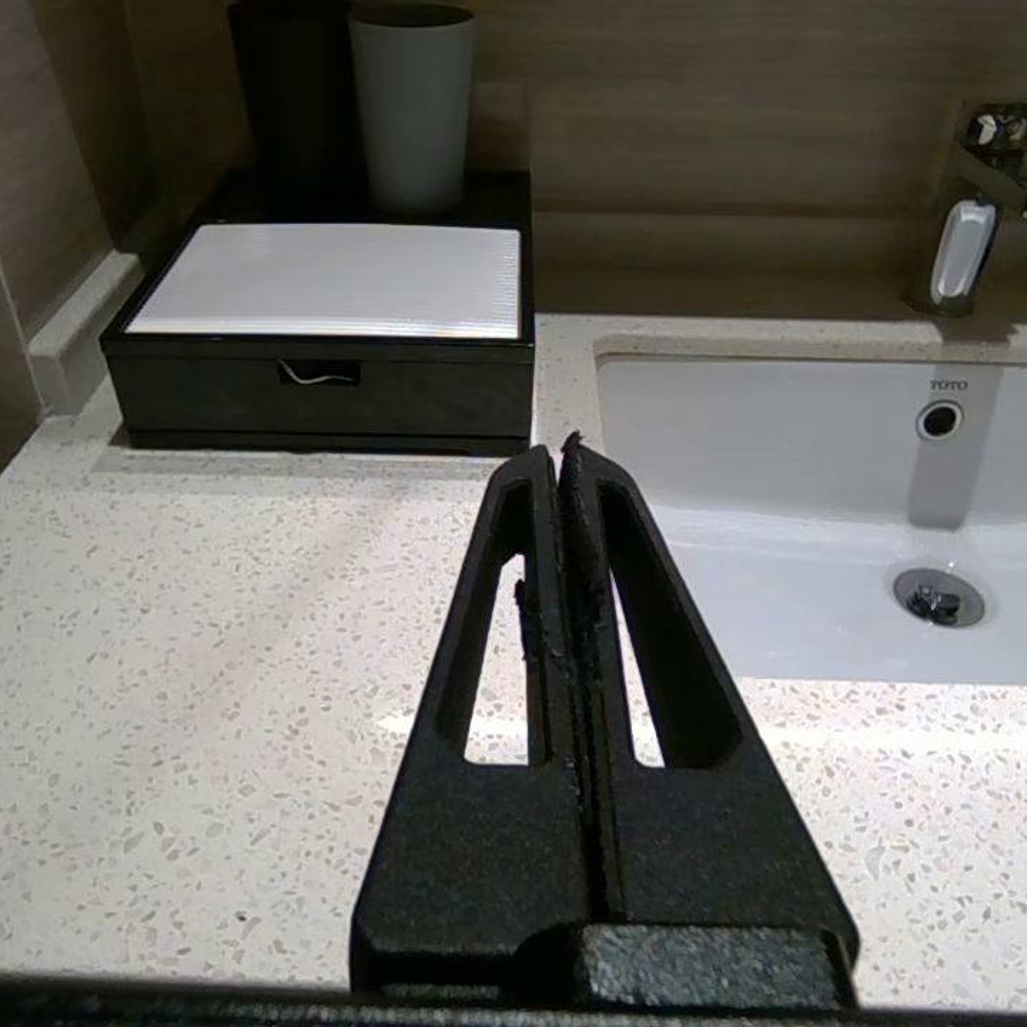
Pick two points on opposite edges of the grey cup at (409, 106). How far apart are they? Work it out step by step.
Physical size ≈ 6.8 cm
Edges: (357, 106), (469, 106)
Size in the image = 469 - 357 = 112 px
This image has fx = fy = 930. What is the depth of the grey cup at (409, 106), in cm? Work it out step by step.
Distance = focal length · physical size / size in the image = 930 · 6.8 / 112 = 56.5 cm
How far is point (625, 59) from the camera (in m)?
0.61
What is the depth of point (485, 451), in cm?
48.9
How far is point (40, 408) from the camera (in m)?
0.51
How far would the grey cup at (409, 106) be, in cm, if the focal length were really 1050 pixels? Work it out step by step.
Distance = focal length · physical size / size in the image = 1050 · 6.8 / 112 = 63.8 cm
